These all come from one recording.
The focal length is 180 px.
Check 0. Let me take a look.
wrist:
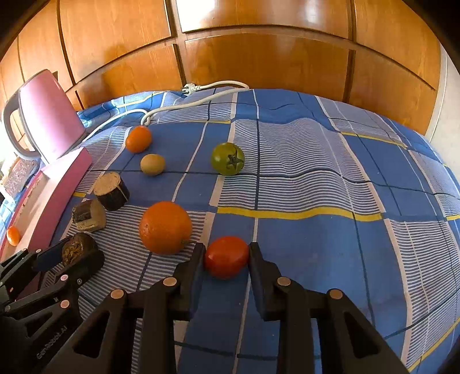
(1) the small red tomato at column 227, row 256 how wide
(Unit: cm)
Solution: About 2.7 centimetres
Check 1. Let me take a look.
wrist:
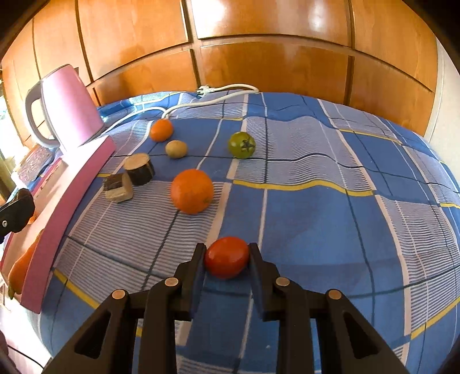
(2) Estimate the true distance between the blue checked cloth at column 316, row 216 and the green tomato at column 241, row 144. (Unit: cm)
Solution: About 11.2 centimetres
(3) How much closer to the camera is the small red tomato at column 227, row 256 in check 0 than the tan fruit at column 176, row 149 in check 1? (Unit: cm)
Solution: 11.3 centimetres
